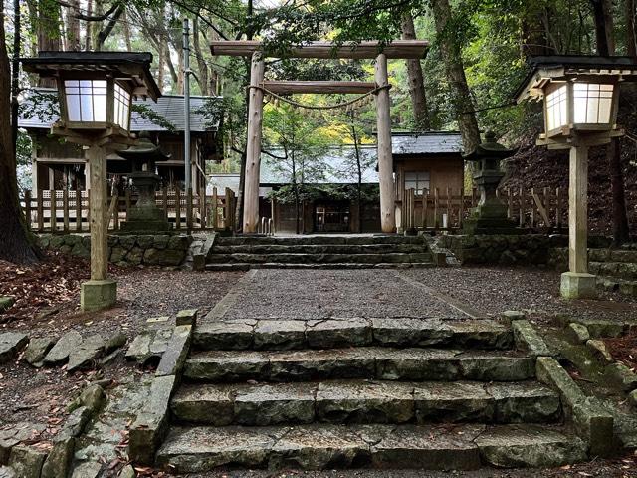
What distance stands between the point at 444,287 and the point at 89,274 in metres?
5.41

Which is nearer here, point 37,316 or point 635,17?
point 37,316

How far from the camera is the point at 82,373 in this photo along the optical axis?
3.22 metres

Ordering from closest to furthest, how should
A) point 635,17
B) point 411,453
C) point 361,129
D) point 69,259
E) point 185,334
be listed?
point 411,453, point 185,334, point 69,259, point 635,17, point 361,129

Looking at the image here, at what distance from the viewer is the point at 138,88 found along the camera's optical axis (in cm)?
504

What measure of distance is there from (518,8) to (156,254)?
8085 millimetres

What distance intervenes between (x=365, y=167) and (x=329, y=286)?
46.2 feet

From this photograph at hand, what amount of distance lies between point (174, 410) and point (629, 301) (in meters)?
5.02

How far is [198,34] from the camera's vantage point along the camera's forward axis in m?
22.1

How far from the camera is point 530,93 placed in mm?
5293

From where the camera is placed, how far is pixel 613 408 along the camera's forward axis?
2.80 metres

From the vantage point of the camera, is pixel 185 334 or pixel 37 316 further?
pixel 37 316

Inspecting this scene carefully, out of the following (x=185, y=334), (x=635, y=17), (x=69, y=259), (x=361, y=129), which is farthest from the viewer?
(x=361, y=129)

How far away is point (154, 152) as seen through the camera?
26.5 feet

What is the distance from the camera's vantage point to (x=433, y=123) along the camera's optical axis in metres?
11.2

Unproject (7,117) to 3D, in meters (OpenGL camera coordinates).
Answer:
(-4.63, 1.81, -6.17)

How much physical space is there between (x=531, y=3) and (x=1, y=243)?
400 inches

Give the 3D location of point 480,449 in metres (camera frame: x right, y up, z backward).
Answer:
(1.00, -1.31, -2.57)

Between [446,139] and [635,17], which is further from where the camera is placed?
[446,139]

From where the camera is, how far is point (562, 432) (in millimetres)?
2748

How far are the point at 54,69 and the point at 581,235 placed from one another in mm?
6131

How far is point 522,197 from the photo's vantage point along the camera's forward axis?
30.4 feet

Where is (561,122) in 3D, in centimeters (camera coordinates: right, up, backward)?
(280, 134, -477)
